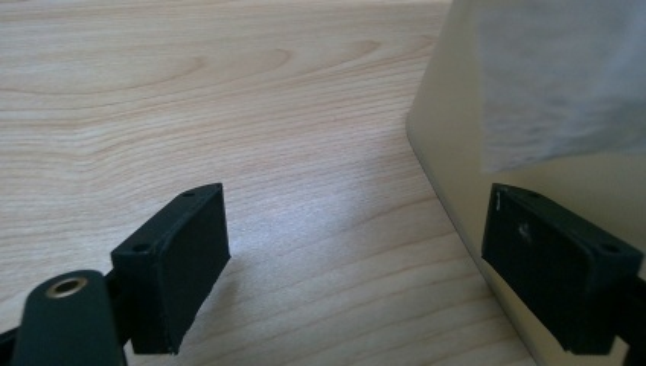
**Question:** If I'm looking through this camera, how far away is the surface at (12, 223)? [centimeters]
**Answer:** 11.0 cm

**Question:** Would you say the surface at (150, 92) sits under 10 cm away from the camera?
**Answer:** No

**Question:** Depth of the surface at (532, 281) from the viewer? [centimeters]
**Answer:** 7.4 cm

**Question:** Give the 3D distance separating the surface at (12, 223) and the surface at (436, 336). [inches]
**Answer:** 5.7 in

